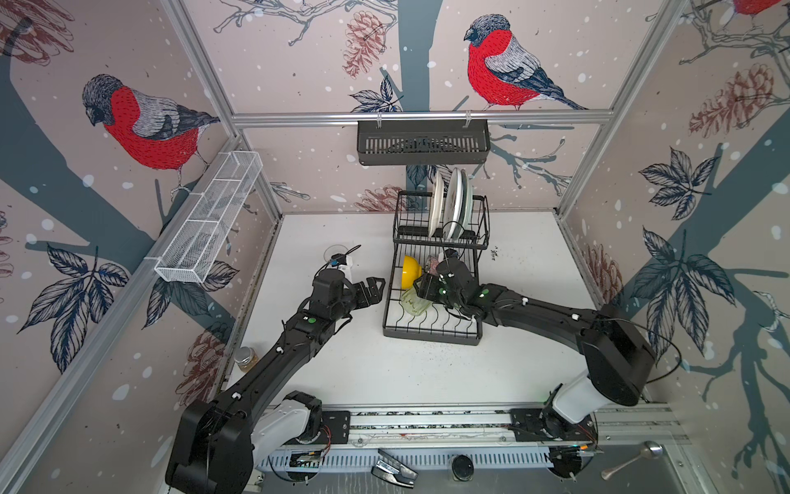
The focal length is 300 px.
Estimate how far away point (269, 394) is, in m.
0.470
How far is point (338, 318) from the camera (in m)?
0.678
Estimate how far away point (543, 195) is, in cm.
122.0
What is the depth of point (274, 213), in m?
1.240
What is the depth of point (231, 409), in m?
0.420
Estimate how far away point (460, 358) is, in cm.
85.9
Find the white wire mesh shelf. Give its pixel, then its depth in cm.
(214, 211), 81.1 cm
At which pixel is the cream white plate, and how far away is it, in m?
(436, 203), 0.758 m
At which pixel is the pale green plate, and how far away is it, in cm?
(467, 190), 75.4 cm
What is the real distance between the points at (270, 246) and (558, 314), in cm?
105.4
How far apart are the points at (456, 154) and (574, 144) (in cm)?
40.7
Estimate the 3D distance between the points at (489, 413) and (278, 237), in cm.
92.5
